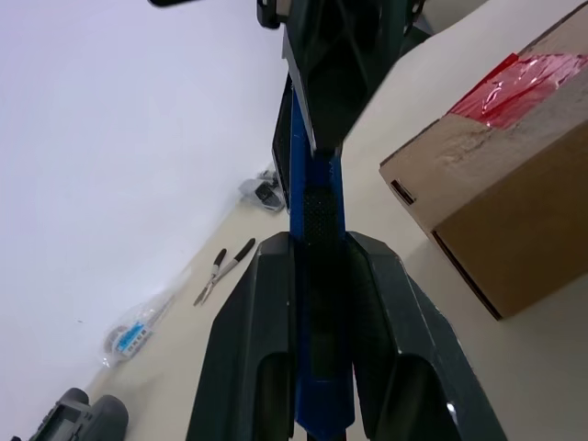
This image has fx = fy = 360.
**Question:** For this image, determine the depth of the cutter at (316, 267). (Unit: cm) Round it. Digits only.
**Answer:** 9

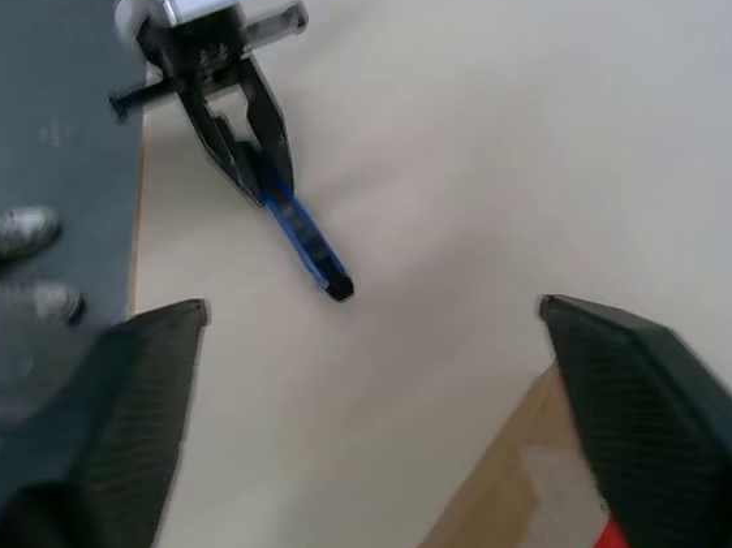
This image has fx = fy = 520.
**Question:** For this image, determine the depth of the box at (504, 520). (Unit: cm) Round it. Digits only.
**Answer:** 16

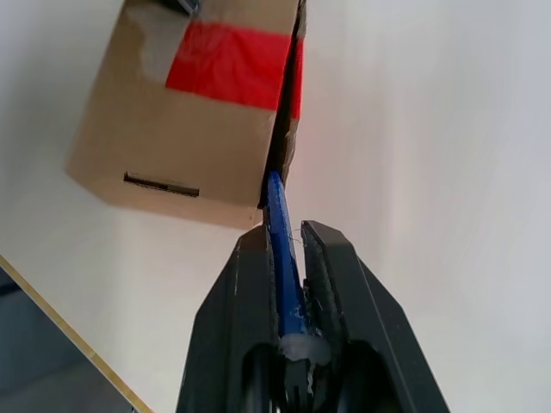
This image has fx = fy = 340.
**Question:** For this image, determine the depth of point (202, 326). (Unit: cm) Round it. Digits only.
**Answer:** 6

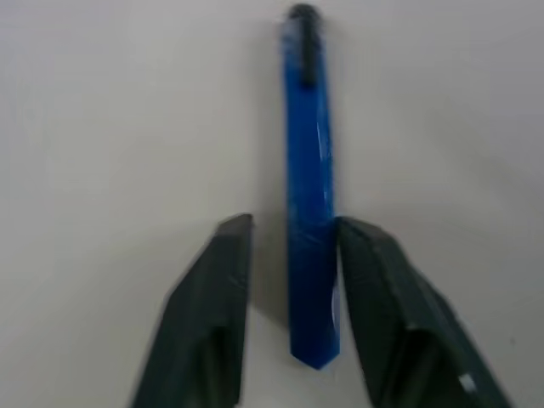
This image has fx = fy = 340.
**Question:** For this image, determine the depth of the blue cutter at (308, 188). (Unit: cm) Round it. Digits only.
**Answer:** 11

